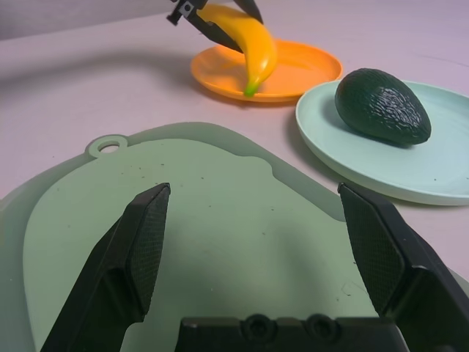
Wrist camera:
(1) The arm sets a ruler down so it separates the yellow banana at 246,31 from the avocado at 378,106. Which side of the ruler is the avocado at 378,106 on in the image, left or right?
Solution: Right
(2) If you packed items into a bag while scanning the picture left to right, would the yellow banana at 246,31 go in after the avocado at 378,106?
Solution: No
(3) Measuring sideways from the green plate at 427,172, which edge of the frame, right or left, could a ruler reach in the shortest distance?
Solution: Right
